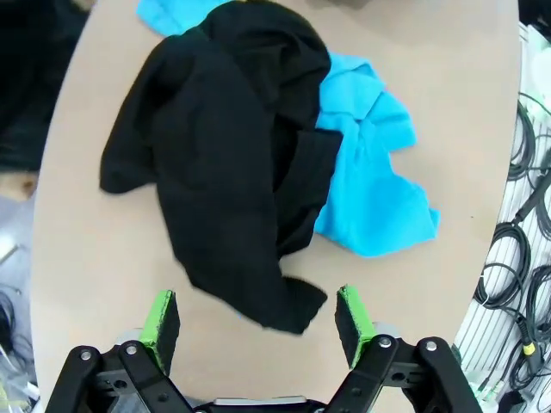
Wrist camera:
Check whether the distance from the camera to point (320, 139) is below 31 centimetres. yes
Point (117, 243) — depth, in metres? around 0.327 metres
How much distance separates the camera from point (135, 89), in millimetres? around 228 millimetres
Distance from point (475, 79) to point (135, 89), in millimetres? around 410 millimetres
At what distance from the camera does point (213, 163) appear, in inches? around 7.5 inches
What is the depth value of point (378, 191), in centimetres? around 31.9 centimetres
